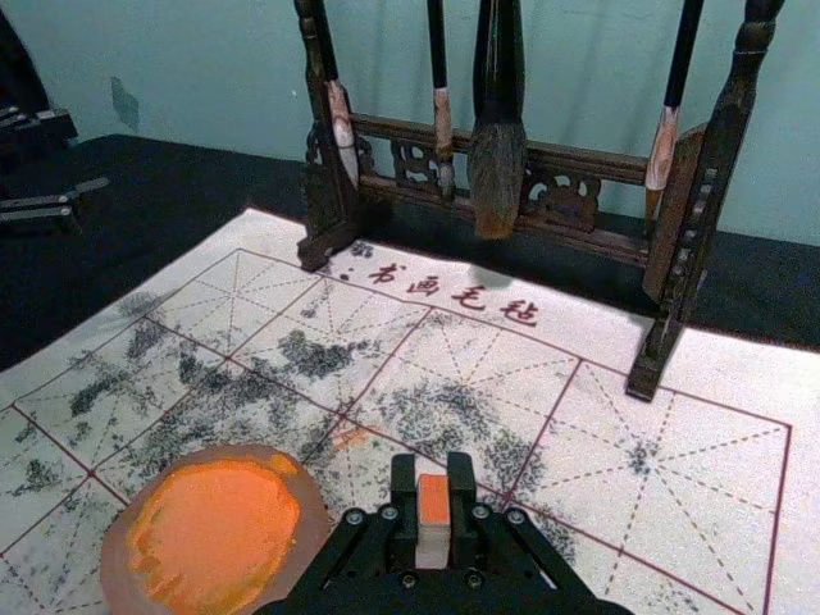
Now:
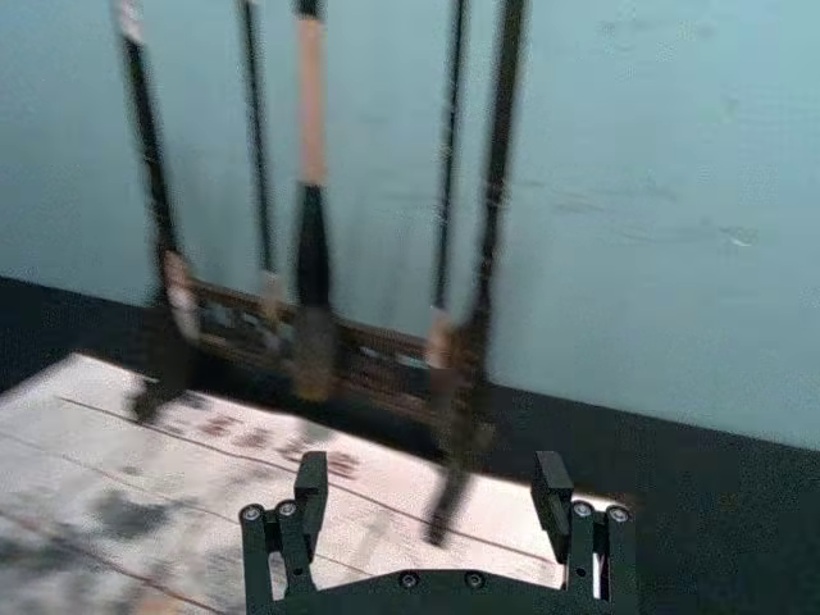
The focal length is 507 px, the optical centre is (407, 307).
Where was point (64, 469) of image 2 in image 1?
[250, 311]
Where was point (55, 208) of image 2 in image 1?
[210, 63]
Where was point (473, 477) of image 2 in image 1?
[689, 331]
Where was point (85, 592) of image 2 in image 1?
[285, 418]
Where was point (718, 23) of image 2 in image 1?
out of view
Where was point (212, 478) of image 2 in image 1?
[387, 323]
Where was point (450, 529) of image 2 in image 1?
[660, 385]
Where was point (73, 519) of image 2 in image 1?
[264, 354]
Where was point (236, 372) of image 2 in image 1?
[399, 220]
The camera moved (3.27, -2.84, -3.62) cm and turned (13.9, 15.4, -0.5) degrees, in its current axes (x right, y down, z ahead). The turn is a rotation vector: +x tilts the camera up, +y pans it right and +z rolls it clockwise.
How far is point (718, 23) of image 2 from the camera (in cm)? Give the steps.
In image 1: out of view, so can't triangulate
Estimated depth ≈ 30.2 cm
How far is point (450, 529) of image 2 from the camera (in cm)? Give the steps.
In image 1: (660, 385)
Lens distortion: small
Without the rotation = (660, 385) rotated by (-13.9, -15.4, 0.5) degrees = (516, 507)
Disparity in x = 516 - 450 = 66 px
Pixels from centre = 516 - 407 = 109 px
Depth = (focal length · move right - pixels from centre · move ahead) / disparity = (507 · 3.27 - 109 · (-3.62)) / 66 = (1657.89 - (-394.58)) / 66 = 2052.47 / 66 = 31.1 cm
